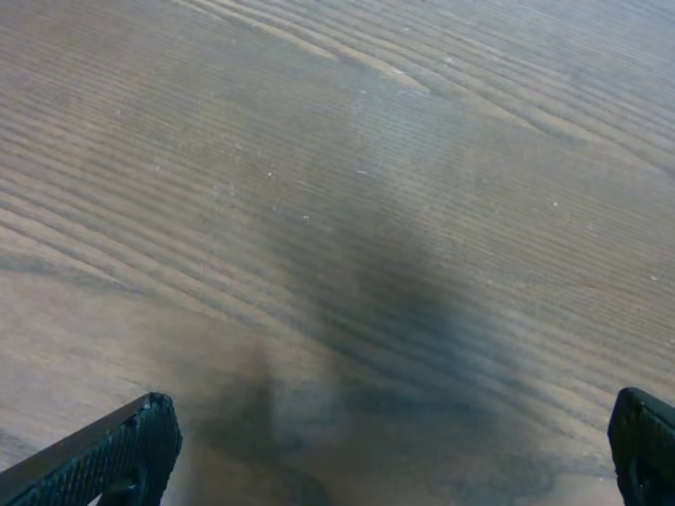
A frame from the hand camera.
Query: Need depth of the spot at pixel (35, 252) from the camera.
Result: 0.205 meters from the camera.
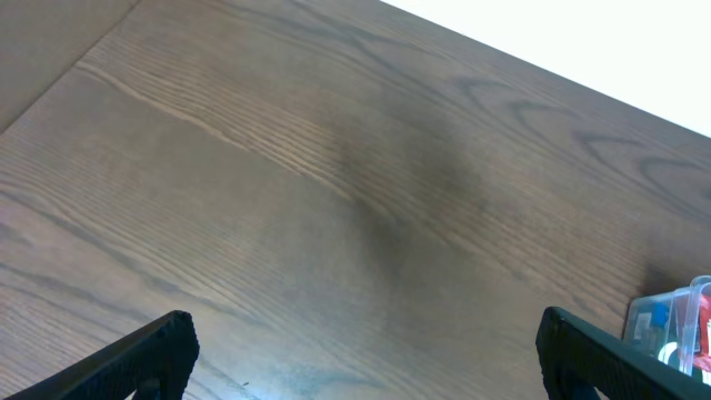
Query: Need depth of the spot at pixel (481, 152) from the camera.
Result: 0.516 meters from the camera.
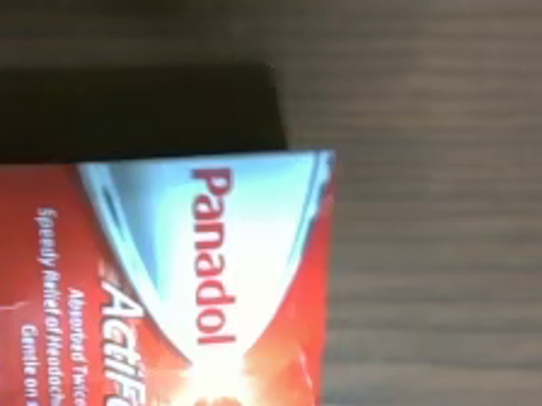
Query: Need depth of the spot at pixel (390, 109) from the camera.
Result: 0.209 meters from the camera.
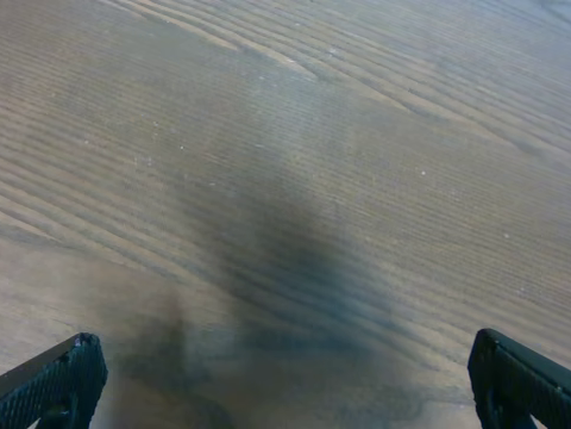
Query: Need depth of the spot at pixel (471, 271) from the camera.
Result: 0.230 meters from the camera.
